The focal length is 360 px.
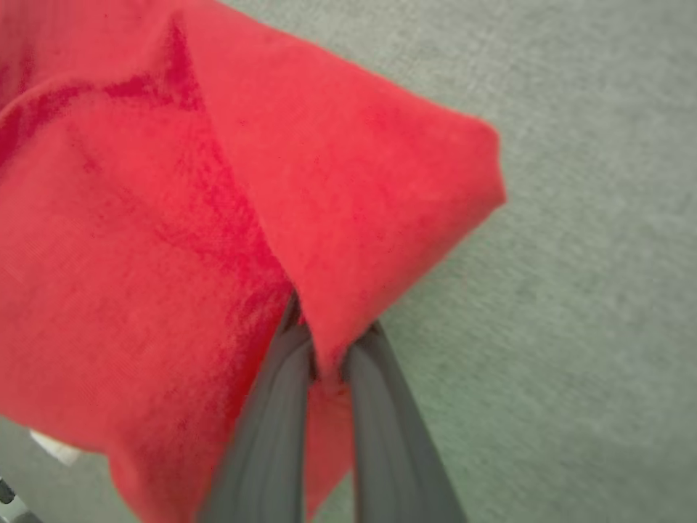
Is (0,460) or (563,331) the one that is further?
(0,460)

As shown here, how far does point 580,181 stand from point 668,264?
3.9cm

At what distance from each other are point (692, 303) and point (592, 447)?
0.190 ft

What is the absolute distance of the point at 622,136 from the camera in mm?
129

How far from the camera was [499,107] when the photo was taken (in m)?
0.132

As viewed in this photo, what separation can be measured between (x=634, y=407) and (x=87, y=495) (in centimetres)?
20.4

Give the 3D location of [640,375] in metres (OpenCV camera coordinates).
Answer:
(0.094, 0.037, 0.117)

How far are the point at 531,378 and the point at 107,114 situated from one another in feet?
0.585

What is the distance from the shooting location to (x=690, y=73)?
0.132 metres

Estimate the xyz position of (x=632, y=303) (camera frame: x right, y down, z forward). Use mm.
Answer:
(93, 14, 120)

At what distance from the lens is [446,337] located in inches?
4.78

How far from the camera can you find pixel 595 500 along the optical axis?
0.114m

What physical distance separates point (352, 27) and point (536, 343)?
0.448 ft

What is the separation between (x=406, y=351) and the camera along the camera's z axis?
0.122 meters

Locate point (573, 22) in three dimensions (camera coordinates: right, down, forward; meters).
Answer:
(0.087, -0.092, 0.137)

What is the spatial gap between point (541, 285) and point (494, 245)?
0.020 meters

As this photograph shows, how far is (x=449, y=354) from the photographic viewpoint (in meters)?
0.121

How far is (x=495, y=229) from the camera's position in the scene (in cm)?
12.5

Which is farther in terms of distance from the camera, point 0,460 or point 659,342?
point 0,460

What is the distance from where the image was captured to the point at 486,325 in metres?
0.121
